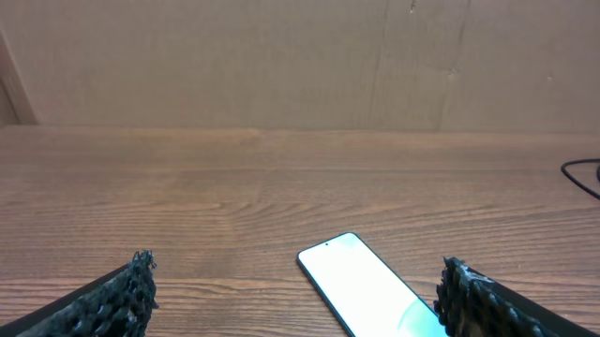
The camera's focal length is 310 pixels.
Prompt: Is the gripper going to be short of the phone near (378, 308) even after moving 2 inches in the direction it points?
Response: Yes

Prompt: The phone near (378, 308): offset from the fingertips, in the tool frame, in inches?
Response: Right: 2.7 inches, down: 6.1 inches and forward: 4.5 inches

